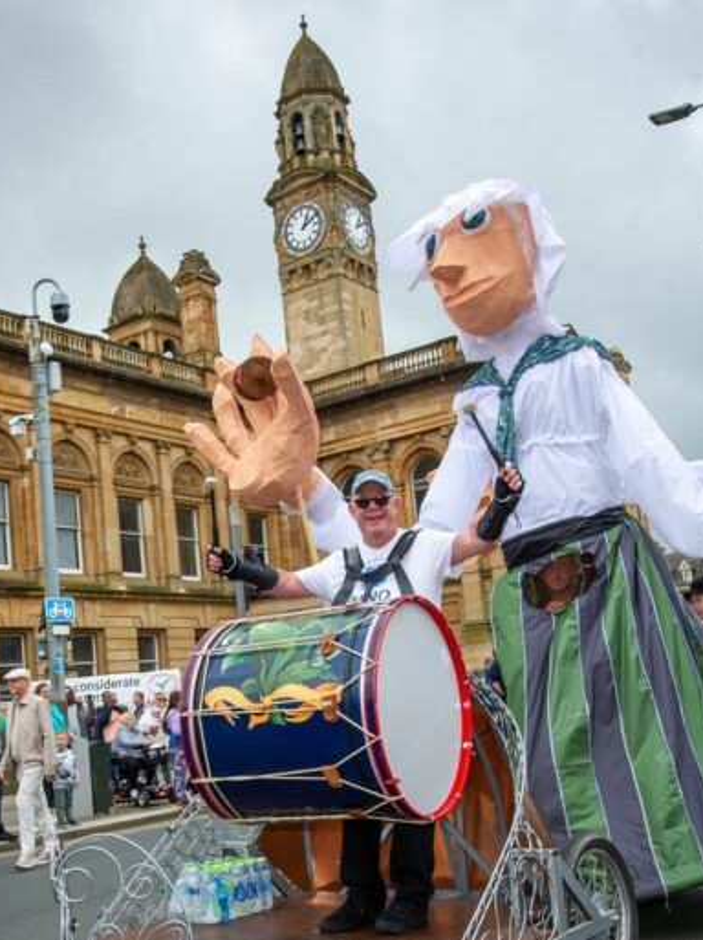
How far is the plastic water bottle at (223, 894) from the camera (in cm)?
450.8
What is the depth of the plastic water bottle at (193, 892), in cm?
450.4
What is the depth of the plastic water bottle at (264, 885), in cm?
471.1
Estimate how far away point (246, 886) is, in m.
4.61
